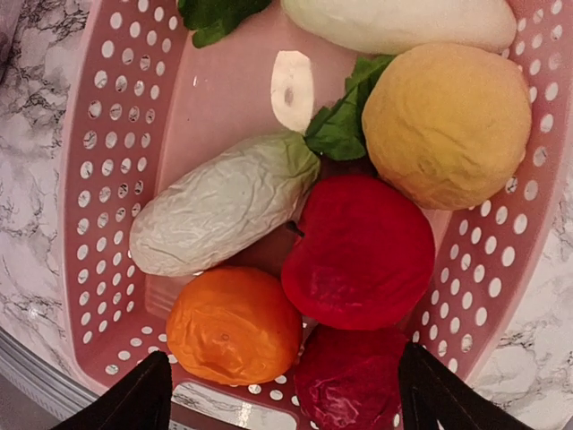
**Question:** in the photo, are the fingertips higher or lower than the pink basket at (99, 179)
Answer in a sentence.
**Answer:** The fingertips are lower in the photo.

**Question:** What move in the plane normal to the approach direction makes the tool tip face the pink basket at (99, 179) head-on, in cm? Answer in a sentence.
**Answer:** Depth aside, aligning with the pink basket at (99, 179) needs a move of 9.4 cm to the left and 4.1 cm up.

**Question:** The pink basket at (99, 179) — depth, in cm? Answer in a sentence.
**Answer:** The depth of the pink basket at (99, 179) is 14.2 cm.

